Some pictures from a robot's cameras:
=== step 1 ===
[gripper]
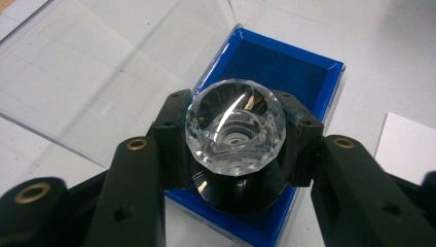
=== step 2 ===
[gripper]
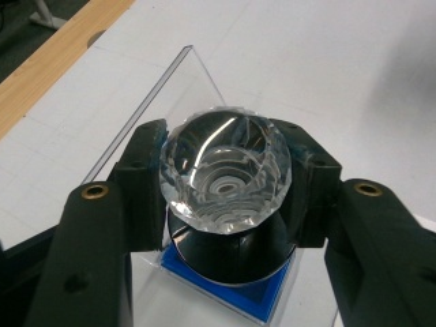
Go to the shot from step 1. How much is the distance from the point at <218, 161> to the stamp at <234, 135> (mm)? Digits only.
14
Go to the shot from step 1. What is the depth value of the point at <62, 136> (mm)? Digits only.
159
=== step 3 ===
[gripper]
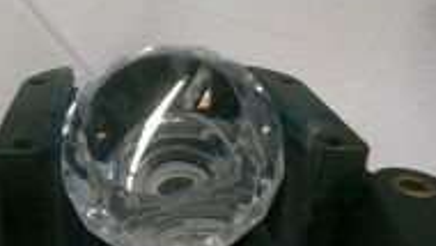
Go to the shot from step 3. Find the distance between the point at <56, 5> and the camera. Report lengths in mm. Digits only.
199
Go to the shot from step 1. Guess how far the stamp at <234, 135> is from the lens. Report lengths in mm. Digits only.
95
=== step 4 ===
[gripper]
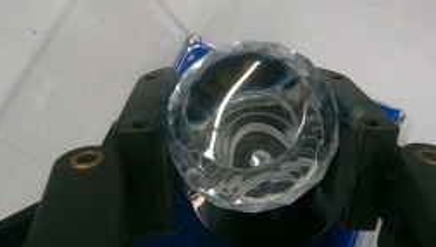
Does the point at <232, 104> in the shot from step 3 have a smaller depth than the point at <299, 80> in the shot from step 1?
Yep
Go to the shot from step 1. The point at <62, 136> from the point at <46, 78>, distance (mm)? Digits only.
59
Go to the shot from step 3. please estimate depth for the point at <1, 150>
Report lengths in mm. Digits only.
76
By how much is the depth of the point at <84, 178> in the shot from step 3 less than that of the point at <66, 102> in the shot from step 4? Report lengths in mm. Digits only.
78
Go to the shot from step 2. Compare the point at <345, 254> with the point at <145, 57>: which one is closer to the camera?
point at <345, 254>
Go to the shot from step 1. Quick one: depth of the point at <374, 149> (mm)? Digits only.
145
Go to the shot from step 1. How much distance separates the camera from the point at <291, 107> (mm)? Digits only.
96
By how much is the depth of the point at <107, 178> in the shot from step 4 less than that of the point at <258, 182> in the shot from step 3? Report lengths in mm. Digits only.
21
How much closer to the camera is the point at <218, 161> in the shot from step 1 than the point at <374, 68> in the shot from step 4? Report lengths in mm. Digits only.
64
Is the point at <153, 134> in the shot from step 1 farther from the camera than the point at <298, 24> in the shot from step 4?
Nope
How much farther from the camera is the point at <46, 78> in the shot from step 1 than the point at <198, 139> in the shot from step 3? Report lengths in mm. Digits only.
82
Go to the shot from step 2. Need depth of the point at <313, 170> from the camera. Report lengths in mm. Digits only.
84
